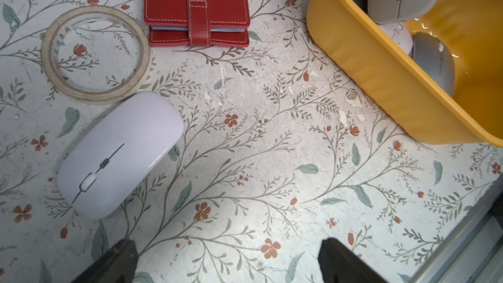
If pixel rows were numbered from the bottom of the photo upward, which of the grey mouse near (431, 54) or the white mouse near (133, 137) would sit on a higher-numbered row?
the grey mouse
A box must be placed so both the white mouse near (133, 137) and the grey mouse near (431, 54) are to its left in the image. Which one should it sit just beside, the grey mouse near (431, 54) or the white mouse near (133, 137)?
the grey mouse
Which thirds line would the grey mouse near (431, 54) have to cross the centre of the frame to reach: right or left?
left
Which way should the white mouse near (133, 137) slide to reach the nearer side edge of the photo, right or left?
left
